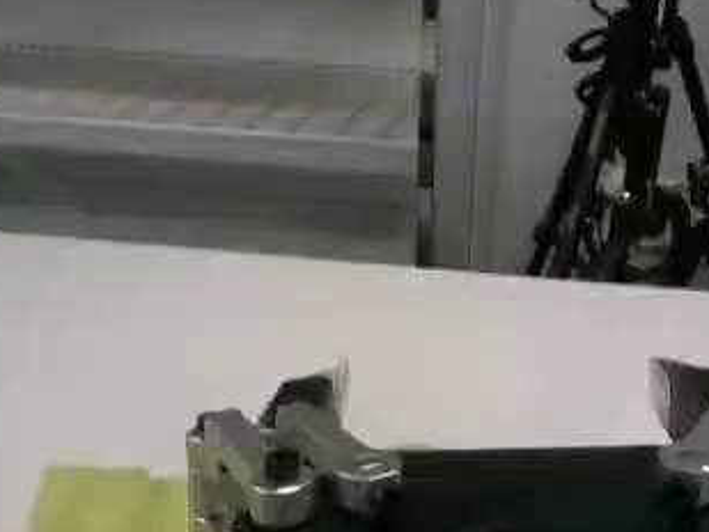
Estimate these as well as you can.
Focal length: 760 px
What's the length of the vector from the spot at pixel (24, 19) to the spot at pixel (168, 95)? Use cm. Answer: approximately 42.4 cm
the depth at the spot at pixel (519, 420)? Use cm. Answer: approximately 32.5 cm
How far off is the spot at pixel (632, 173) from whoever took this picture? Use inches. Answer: approximately 33.9 in
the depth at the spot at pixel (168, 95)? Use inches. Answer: approximately 43.2 in
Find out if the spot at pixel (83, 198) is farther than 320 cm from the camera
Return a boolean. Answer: false
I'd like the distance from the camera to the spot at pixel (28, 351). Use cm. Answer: approximately 39.2 cm
